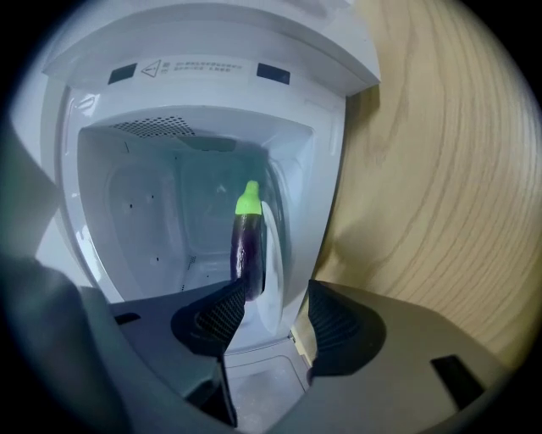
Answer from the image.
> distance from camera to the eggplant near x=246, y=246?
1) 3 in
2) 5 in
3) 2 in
2
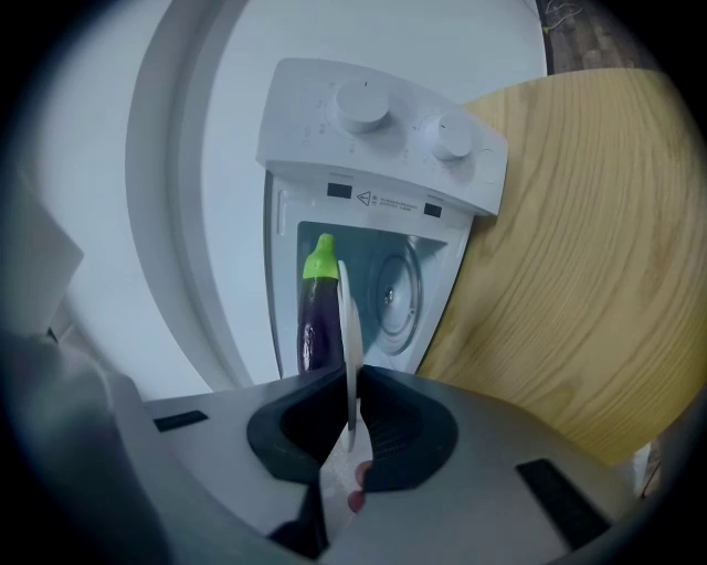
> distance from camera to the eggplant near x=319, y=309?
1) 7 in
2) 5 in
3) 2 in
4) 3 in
2
